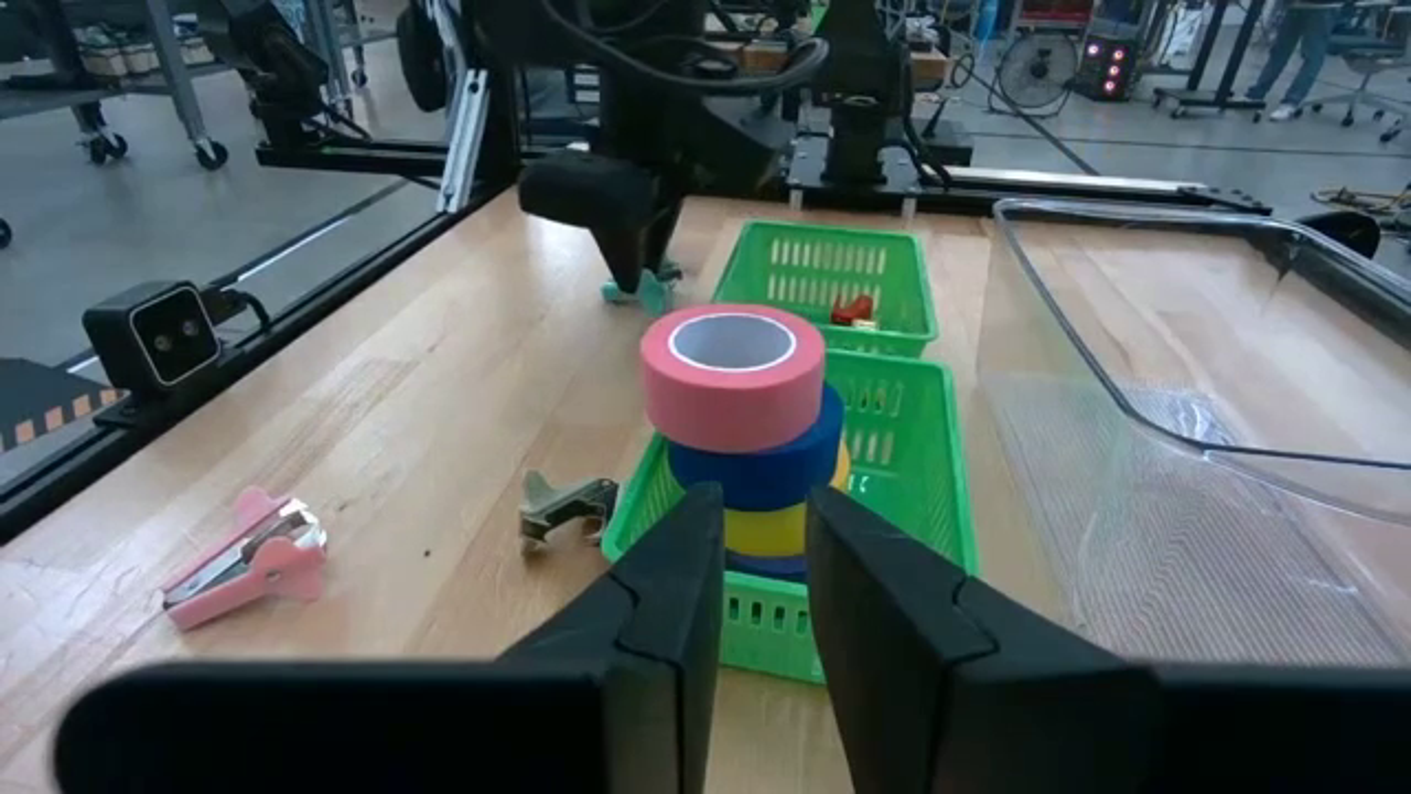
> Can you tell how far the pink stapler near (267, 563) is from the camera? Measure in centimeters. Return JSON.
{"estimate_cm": 25.7}
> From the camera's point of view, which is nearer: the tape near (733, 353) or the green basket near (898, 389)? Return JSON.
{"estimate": "tape"}
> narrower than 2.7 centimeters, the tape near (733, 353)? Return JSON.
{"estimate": false}
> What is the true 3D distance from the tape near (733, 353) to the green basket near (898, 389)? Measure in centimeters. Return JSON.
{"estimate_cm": 12.1}
